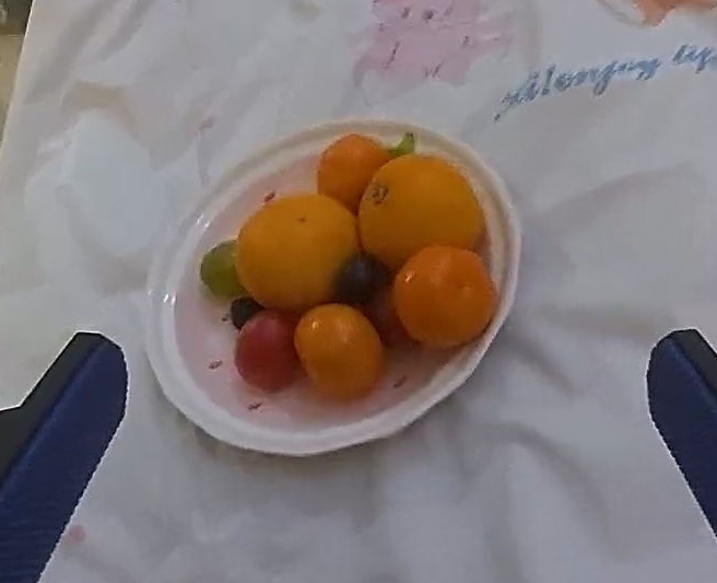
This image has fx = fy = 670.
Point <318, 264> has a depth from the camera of 31.4 cm.
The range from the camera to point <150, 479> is 32.3 cm.
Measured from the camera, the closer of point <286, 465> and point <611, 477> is point <611, 477>.
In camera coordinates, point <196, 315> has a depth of 36.7 cm.
